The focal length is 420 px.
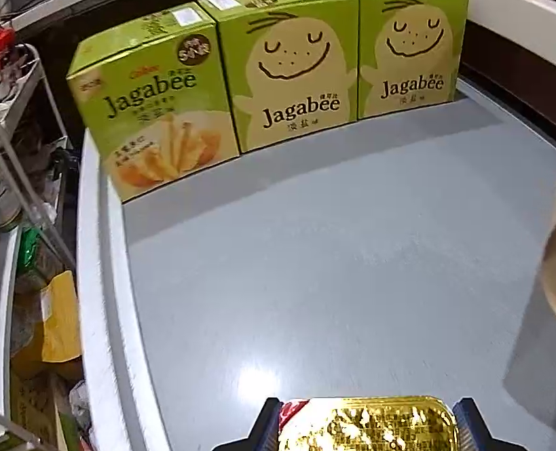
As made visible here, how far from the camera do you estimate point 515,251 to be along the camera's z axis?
0.230 m

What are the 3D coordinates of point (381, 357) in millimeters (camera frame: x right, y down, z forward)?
(51, 65, 195)

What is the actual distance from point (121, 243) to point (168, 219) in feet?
0.124

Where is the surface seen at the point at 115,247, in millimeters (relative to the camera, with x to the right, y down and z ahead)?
(-116, 11, 283)

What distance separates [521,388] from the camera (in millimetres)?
168

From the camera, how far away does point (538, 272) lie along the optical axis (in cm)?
21.6

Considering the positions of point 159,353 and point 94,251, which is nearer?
point 159,353

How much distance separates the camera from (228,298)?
237mm

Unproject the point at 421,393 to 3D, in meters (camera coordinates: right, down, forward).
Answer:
(0.067, 0.079, 0.177)

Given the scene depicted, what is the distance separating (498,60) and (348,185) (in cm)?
20.2

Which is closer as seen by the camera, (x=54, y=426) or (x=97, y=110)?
(x=97, y=110)

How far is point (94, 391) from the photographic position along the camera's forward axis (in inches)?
7.31

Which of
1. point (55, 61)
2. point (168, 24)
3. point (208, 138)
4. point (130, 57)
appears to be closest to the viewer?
point (130, 57)

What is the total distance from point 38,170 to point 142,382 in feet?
3.219

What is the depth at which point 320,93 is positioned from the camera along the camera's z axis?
0.323 metres

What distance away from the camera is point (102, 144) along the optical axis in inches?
11.07

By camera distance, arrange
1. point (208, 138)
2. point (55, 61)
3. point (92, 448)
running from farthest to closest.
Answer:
point (55, 61) > point (92, 448) > point (208, 138)

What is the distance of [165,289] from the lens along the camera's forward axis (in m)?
0.250

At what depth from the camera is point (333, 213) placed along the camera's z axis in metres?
0.274

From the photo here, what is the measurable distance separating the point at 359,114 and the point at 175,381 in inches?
10.17

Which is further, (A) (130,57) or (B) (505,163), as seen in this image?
(B) (505,163)

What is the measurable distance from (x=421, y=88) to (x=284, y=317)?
0.248 meters

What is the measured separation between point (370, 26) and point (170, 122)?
0.537ft
